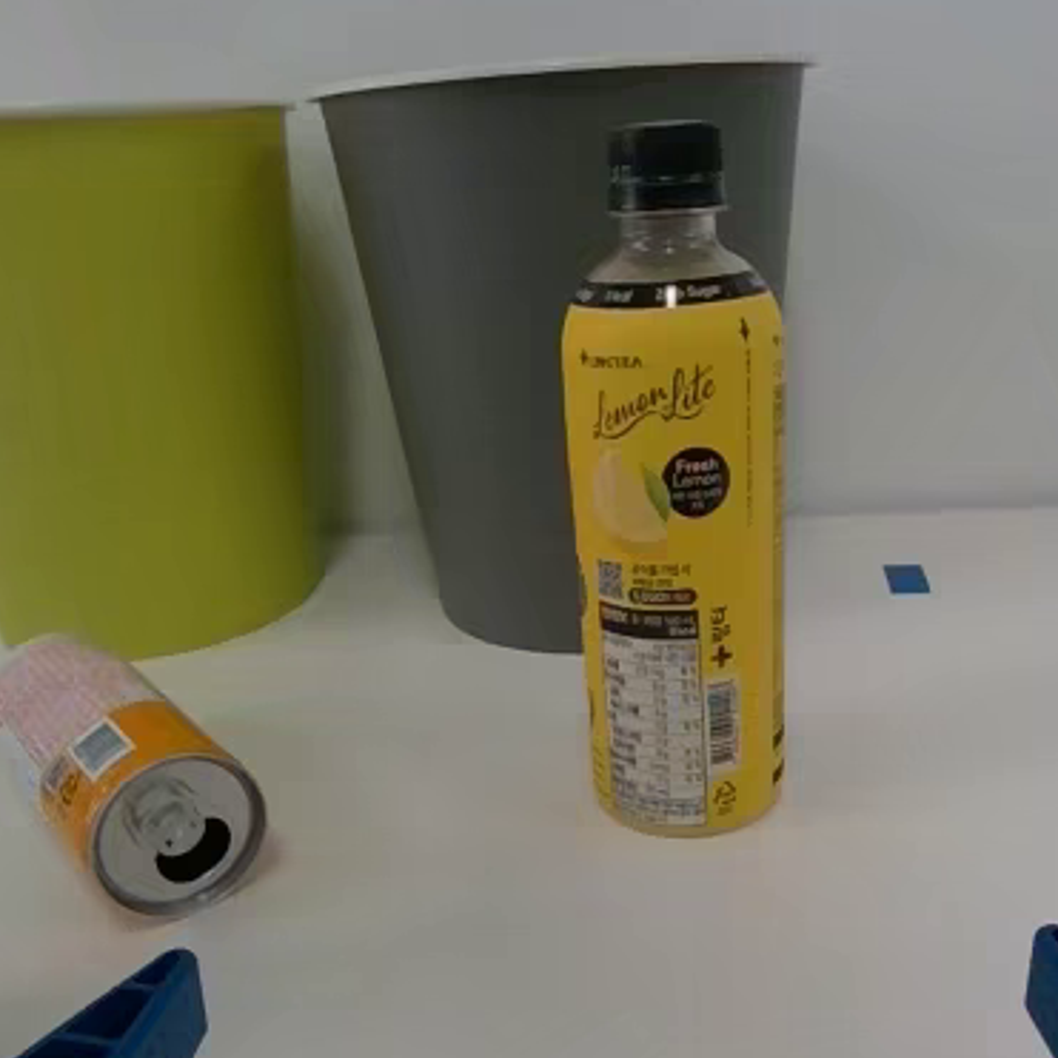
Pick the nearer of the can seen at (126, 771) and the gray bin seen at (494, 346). the can
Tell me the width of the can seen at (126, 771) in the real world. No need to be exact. 5 centimeters
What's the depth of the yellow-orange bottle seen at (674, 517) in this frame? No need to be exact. 31 centimeters
